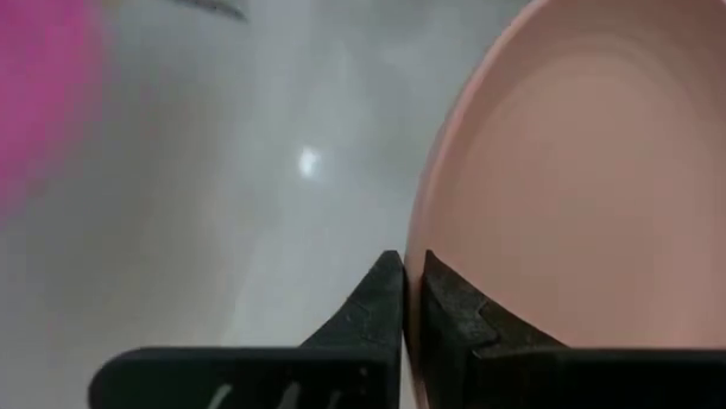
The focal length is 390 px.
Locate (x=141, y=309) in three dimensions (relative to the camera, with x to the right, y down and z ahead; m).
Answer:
(-0.156, 0.075, 0.273)

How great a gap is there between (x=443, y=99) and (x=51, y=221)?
0.357 metres

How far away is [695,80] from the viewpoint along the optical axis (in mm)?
160

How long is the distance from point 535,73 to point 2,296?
1.143 ft

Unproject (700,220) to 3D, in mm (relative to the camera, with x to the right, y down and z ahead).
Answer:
(156, 7, 173)

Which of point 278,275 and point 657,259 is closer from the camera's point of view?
point 657,259

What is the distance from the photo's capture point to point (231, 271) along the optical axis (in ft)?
0.964

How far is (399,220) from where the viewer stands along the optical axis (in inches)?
13.13

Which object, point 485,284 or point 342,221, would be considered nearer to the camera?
point 485,284

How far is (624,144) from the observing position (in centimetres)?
15.3

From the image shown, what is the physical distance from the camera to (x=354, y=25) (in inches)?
16.62

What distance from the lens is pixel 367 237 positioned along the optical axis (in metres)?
0.322

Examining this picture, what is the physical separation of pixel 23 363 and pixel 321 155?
0.253 m

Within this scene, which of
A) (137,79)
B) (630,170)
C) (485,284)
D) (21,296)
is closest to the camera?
(485,284)

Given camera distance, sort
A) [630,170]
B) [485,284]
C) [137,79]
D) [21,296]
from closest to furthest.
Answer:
[485,284] < [630,170] < [21,296] < [137,79]

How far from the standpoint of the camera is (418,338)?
0.297 ft

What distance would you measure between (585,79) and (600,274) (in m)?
0.078

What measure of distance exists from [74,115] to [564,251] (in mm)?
380

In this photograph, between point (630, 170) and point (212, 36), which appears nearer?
point (630, 170)

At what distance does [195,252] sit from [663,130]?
0.298m

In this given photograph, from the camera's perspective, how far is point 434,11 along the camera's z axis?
0.452 meters

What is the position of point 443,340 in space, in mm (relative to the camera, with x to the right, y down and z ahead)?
(15, 25, 70)

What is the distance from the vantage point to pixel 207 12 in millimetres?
397
